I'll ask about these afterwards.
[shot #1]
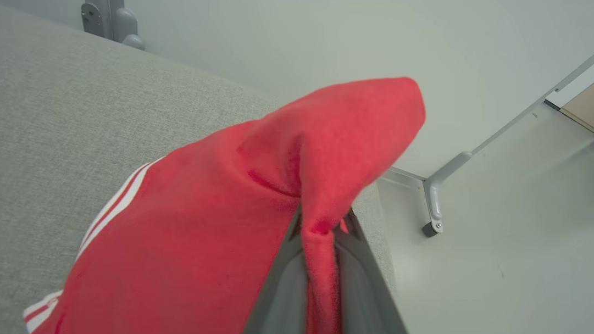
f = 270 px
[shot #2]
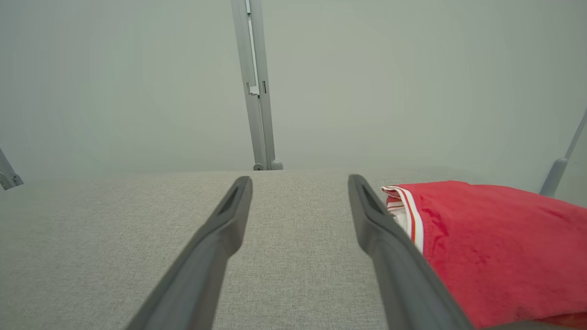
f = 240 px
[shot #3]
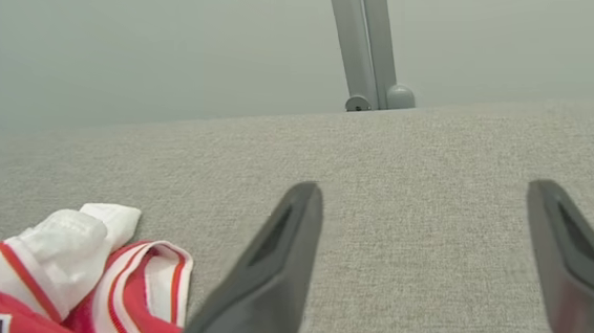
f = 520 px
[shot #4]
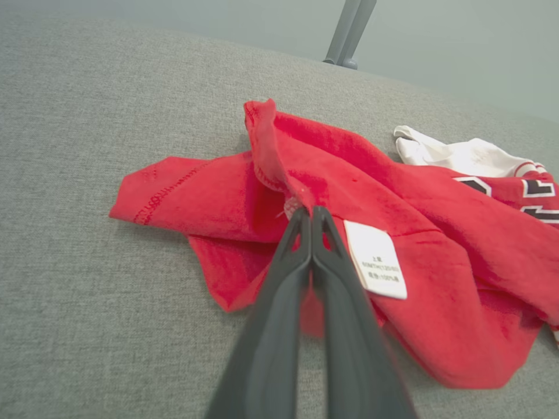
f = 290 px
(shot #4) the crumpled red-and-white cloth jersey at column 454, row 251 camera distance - 5 in
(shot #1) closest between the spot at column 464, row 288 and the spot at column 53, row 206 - the spot at column 53, row 206
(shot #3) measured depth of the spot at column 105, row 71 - 33 in
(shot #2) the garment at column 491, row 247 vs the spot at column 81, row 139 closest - the garment at column 491, row 247
